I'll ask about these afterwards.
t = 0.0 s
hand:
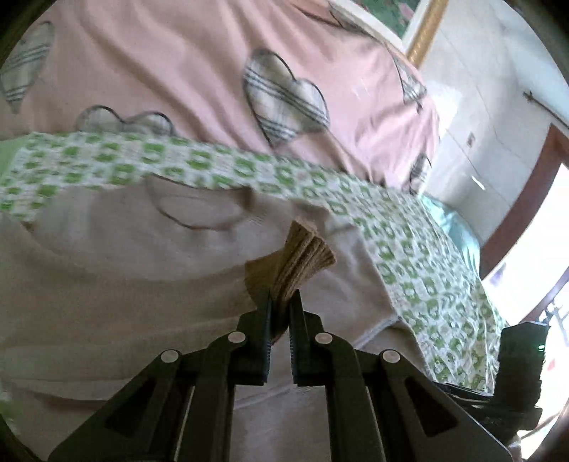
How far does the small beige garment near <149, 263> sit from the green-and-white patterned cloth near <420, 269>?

457mm

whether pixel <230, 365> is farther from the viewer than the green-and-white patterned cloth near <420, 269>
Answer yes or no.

no

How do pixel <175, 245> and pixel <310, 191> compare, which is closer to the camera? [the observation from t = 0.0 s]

pixel <175, 245>

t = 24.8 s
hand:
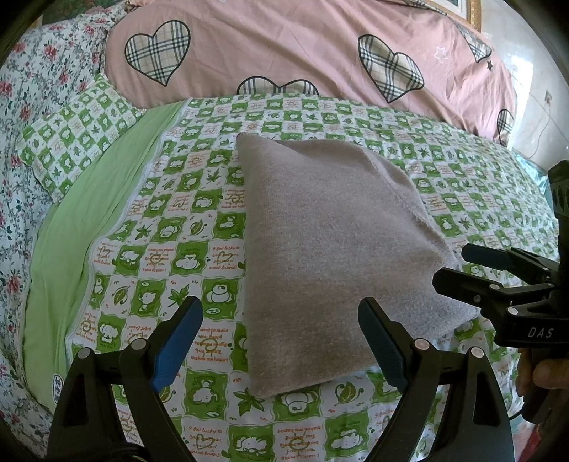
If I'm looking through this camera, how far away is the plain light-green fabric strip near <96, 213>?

270mm

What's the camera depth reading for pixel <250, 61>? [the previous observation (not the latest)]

277mm

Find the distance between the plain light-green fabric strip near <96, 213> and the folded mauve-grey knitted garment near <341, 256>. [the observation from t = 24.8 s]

372mm

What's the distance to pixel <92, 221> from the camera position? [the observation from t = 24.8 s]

258mm

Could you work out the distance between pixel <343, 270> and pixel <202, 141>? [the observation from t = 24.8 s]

349mm

